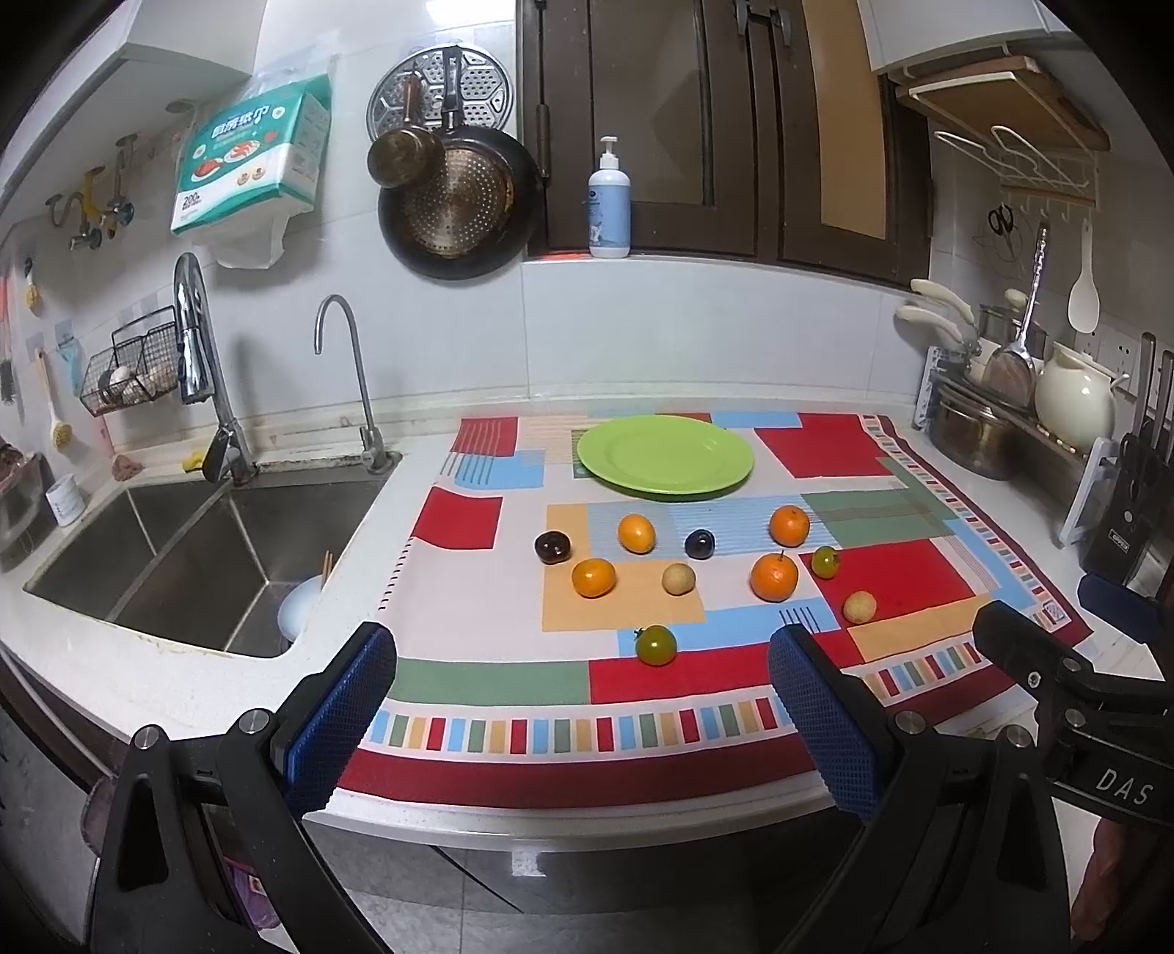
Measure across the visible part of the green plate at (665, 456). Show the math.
Real size ≈ 22.5 cm
Edge pixels: (575, 457), (753, 457)
Apparent size = 753 - 575 = 178 px
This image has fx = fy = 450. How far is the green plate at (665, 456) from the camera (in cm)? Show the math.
Depth = focal length * real size / apparent size = 450 * 22.5 / 178 = 56.9 cm
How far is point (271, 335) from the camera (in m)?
0.582
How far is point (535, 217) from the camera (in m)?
0.525
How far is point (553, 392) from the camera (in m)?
0.673
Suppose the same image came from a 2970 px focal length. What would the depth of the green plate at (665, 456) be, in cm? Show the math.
Depth = focal length * real size / apparent size = 2970 * 22.5 / 178 = 375.4 cm
